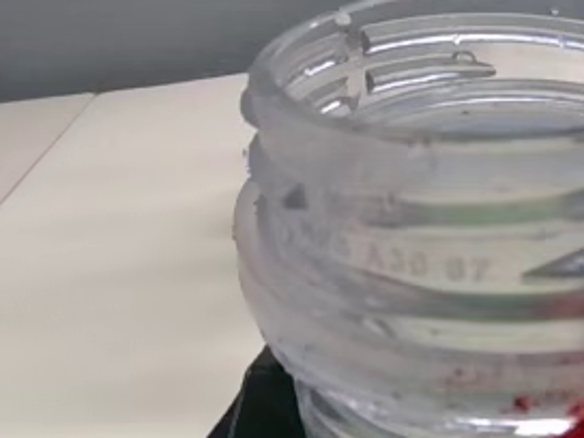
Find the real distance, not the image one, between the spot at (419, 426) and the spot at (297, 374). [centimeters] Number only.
1.0
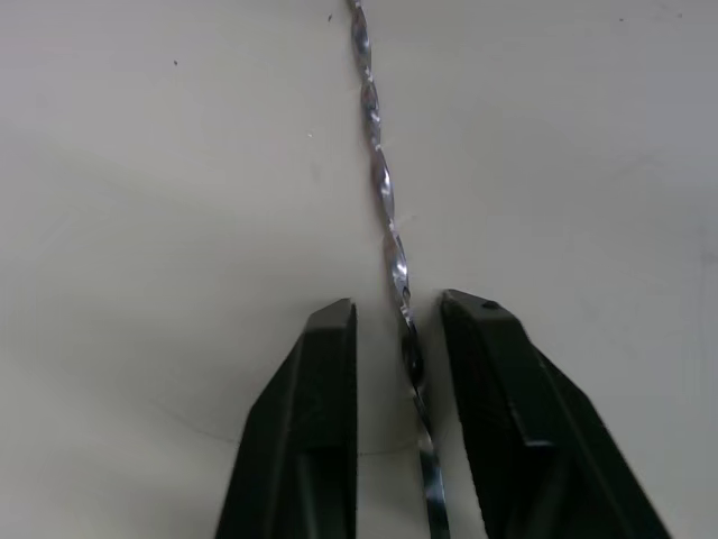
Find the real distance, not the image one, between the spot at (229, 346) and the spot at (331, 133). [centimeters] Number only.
5.6
